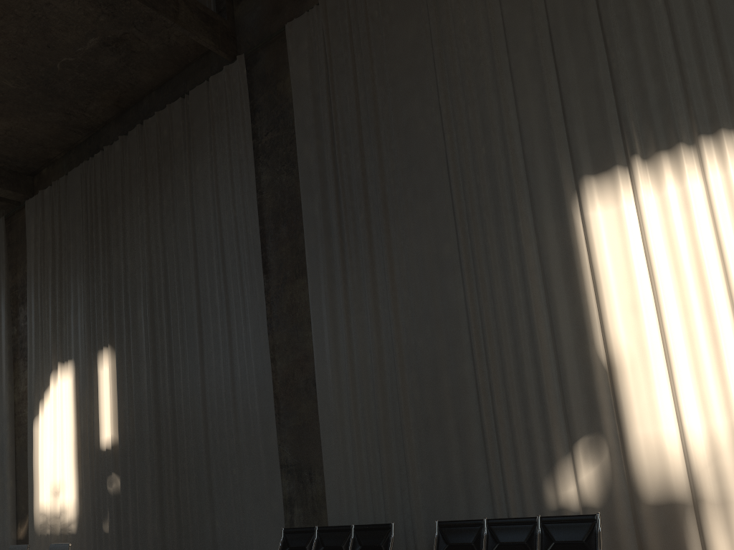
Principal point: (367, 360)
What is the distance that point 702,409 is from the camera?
20.5 ft

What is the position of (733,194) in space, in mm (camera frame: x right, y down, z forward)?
(3602, -1629, 6189)

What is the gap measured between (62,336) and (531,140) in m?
10.8

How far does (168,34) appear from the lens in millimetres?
11081

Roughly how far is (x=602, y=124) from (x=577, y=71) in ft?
2.54

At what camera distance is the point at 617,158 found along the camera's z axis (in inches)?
271

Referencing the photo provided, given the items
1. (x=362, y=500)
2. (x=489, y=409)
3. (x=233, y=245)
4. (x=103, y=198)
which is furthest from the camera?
(x=103, y=198)

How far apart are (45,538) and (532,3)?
13.4 metres

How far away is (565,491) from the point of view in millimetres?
6943

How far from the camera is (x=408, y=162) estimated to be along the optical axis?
8561mm

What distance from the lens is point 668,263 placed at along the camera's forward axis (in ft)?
21.5

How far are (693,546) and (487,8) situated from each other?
6.75 metres

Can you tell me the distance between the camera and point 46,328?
46.2 ft

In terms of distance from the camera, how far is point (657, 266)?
6.50 metres

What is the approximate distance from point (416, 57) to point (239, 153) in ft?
11.7

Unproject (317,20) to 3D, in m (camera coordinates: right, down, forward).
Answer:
(-0.77, -5.27, 9.76)

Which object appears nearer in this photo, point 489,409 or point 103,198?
point 489,409

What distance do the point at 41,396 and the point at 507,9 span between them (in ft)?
39.4

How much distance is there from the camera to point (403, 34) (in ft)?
28.8

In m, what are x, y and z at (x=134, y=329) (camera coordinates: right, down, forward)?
(-4.44, -0.59, 12.04)

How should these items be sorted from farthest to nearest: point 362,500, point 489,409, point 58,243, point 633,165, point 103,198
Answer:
point 58,243, point 103,198, point 362,500, point 489,409, point 633,165

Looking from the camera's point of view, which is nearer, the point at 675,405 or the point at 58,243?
the point at 675,405

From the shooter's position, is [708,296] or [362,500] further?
[362,500]
